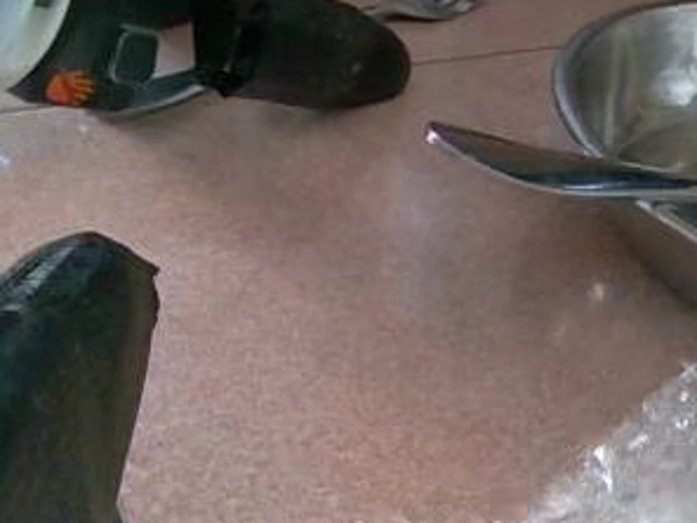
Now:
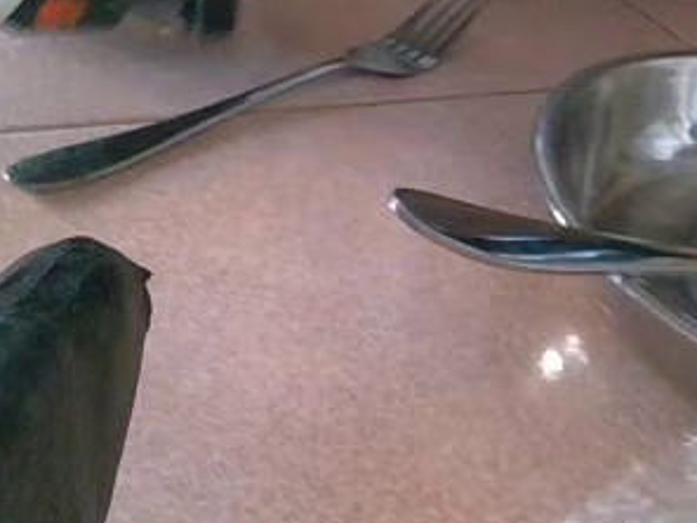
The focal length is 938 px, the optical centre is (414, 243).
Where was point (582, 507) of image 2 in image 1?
[632, 418]
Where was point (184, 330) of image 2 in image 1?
[226, 282]
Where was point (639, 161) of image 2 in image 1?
[657, 106]
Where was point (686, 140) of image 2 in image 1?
out of view
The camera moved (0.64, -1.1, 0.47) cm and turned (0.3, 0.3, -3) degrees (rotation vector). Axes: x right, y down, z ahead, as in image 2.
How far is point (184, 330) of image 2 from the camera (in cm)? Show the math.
Same point in image 1: (226, 282)
Lens distortion: small
With the camera's turn undone = (226, 282) rotated by (-0.3, -0.3, 3) degrees = (219, 277)
Parallax in y = 277 - 330 = -53 px
Pixels from centre = 277 - 243 = 34 px
Depth = (focal length × move down - pixels from centre × move ahead) / parallax = (938 × (-1.1) - 34 × 0.47) / (-53) = (-1031.8 - 15.98) / (-53) = -1047.78 / (-53) = 19.8 cm
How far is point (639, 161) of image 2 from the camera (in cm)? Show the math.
Same point in image 1: (657, 106)
Lens distortion: small
With the camera's turn undone = (657, 106) rotated by (-0.3, -0.3, 3) degrees = (658, 124)
Parallax in y = 124 - 161 = -37 px
Pixels from centre = 124 - 243 = -119 px
Depth = (focal length × move down - pixels from centre × move ahead) / parallax = (938 × (-1.1) - (-119) × 0.47) / (-37) = (-1031.8 - (-55.93)) / (-37) = -975.87 / (-37) = 26.4 cm
